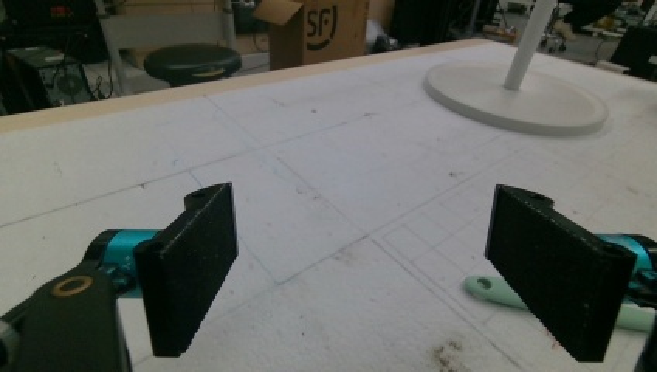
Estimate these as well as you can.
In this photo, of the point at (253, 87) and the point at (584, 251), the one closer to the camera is the point at (584, 251).
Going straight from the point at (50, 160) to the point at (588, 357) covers 311mm.
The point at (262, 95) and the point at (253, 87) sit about 28mm from each other.
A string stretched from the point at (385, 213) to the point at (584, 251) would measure 156mm.
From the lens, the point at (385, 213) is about 221mm away.
